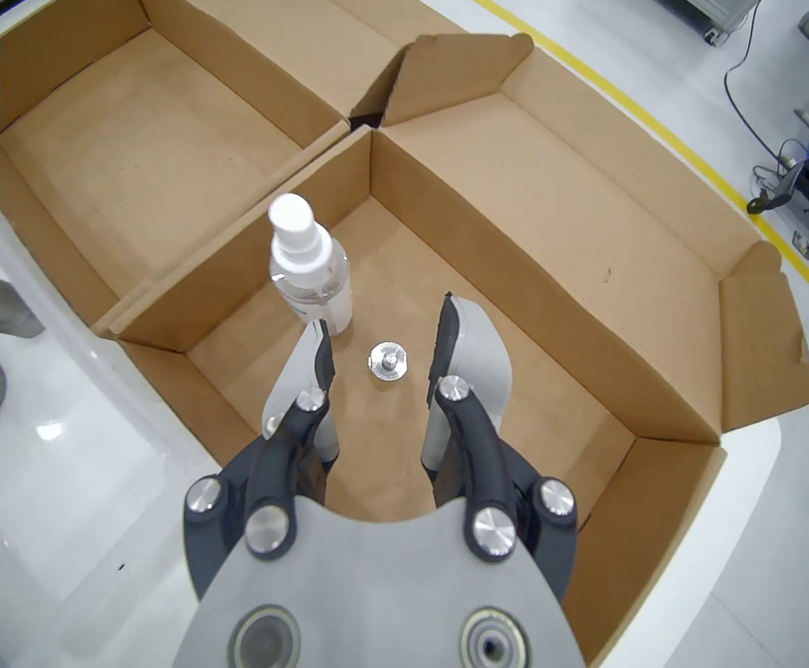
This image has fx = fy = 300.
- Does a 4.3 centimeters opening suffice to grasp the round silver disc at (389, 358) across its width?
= yes
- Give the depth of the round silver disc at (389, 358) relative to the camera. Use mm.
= 220
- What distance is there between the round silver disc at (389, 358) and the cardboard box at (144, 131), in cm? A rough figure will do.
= 31
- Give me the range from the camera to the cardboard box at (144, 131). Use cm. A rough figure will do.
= 27
